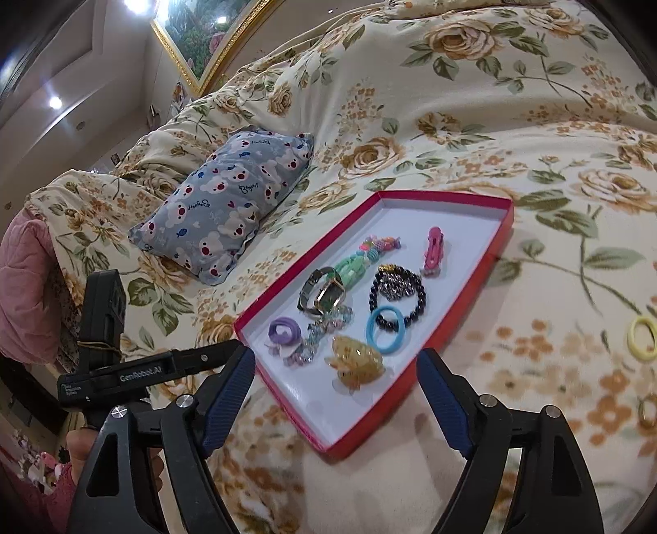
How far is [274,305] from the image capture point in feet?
1.034

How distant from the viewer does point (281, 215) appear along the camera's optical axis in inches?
26.40

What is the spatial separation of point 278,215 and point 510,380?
66.8 cm

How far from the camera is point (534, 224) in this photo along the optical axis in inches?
8.37

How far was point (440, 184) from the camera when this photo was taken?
1.233 ft

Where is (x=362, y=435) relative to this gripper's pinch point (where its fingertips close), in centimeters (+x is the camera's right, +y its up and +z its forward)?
(1.7, -6.2, 1.1)

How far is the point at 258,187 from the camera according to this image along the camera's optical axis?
2.109ft

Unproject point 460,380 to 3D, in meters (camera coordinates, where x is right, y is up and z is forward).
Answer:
(0.051, -0.039, 0.087)

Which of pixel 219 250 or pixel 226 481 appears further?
pixel 219 250

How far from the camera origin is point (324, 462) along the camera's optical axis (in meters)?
0.140

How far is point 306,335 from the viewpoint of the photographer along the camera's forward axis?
0.841 feet

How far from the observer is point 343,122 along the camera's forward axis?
1.921 feet

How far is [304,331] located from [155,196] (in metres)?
0.707

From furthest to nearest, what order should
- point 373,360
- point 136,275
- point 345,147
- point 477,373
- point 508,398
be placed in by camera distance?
point 345,147
point 136,275
point 373,360
point 477,373
point 508,398

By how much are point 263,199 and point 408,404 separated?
65.1 cm

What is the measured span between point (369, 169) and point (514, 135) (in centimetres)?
35.0

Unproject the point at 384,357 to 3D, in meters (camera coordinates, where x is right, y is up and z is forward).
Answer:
(0.041, -0.060, 0.192)

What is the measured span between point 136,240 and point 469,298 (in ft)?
2.467

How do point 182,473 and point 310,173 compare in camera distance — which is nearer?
point 182,473

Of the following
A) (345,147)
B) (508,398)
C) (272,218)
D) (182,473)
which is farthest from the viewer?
(272,218)

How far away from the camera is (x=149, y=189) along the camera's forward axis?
60.2 centimetres

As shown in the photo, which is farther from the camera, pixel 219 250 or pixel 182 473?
pixel 219 250

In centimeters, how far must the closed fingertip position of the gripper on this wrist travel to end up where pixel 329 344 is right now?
10.5

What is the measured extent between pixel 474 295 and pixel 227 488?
0.270 meters

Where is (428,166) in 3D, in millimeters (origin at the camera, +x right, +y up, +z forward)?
(189, 228, 437)

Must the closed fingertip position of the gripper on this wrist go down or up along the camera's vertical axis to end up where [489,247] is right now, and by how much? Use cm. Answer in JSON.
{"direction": "up", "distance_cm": 6.5}

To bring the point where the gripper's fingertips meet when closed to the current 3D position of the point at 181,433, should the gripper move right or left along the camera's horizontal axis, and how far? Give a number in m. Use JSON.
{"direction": "left", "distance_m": 0.045}
